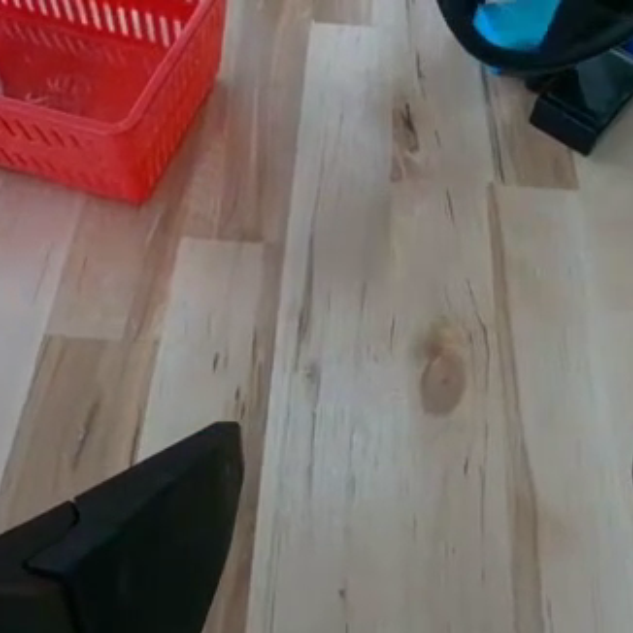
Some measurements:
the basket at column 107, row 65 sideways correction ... Left: 143 millimeters
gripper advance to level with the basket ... 233 millimeters
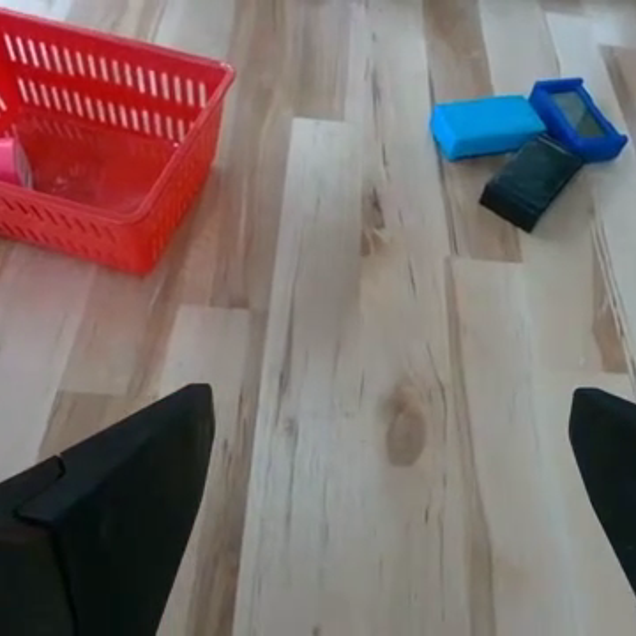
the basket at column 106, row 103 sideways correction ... Left: 142 millimeters
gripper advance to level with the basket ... 245 millimeters
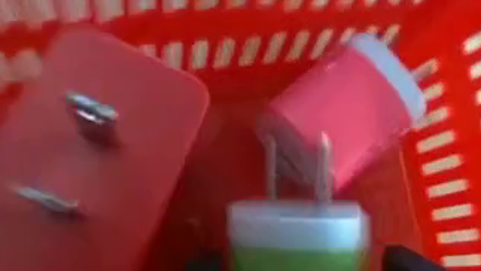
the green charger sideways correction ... Left: 5 millimeters
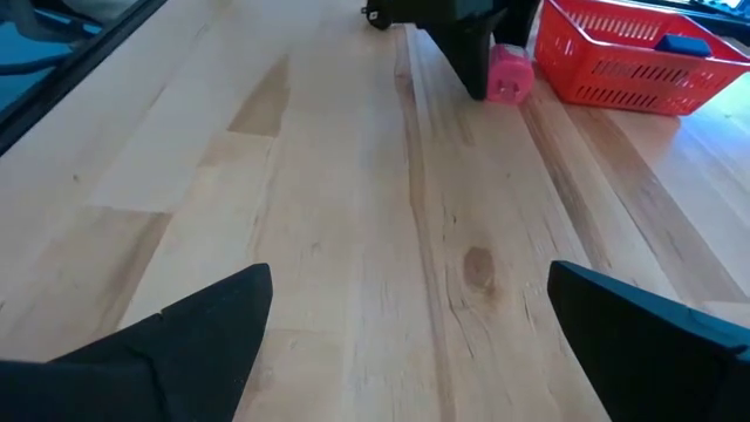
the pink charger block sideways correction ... Right: 90 millimeters
